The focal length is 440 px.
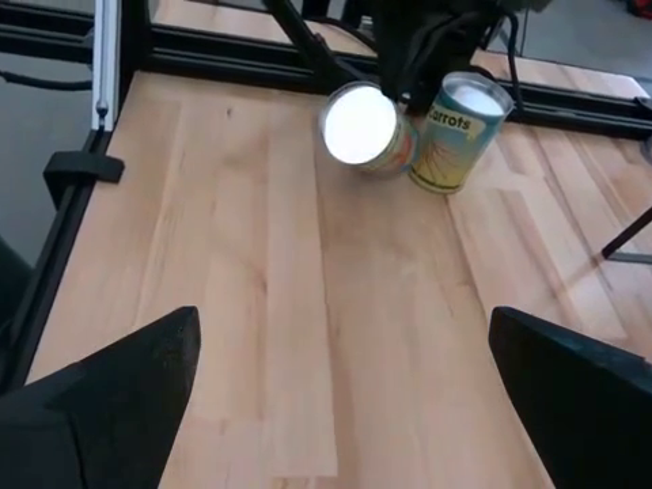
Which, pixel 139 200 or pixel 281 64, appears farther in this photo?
pixel 281 64

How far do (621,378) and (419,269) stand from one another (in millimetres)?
322

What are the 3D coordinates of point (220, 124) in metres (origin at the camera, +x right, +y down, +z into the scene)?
(-0.109, -0.124, 0.456)

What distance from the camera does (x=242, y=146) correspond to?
44.2cm

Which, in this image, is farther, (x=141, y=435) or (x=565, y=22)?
(x=565, y=22)

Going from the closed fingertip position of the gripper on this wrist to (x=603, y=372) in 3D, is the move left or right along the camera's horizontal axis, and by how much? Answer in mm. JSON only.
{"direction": "right", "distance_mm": 39}

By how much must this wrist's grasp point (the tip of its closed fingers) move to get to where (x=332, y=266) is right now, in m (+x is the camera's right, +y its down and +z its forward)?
(-0.002, -0.001, 0.262)

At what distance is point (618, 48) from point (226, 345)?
12.059 ft

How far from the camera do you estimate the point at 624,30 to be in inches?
129.04

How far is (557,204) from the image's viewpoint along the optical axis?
492mm

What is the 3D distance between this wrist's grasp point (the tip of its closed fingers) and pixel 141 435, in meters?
0.053

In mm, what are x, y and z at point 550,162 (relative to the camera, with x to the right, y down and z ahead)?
(271, -99, 542)

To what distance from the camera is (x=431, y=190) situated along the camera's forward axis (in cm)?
46.0

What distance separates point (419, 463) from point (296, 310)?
134 millimetres

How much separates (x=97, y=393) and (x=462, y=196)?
17.49 inches

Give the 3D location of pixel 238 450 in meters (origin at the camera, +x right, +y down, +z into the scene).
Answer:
(-0.054, 0.126, 0.268)

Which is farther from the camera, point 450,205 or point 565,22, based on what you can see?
point 565,22

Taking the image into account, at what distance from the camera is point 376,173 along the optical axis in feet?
1.447

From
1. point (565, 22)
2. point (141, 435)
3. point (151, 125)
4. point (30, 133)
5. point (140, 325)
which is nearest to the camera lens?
point (141, 435)

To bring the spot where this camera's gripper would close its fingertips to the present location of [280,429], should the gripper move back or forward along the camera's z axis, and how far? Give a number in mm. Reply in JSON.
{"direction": "forward", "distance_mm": 172}

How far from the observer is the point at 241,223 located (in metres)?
0.380

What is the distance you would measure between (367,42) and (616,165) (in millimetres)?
364

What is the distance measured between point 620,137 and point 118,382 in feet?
2.359

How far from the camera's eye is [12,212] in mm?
1137

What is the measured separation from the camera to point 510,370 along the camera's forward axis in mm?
101

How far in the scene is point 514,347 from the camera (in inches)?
3.89

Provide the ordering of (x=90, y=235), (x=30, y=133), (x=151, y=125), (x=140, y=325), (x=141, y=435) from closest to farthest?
(x=141, y=435)
(x=140, y=325)
(x=90, y=235)
(x=151, y=125)
(x=30, y=133)
